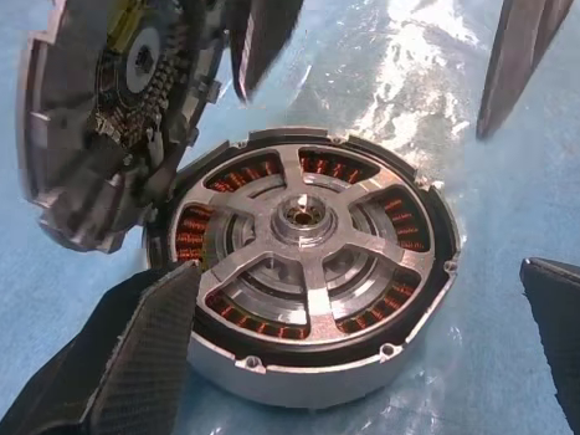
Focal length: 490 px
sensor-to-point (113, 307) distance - 0.075 m
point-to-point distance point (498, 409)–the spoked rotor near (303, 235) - 0.076 m
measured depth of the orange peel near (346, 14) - no orange peel in view
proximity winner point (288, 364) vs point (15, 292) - point (288, 364)
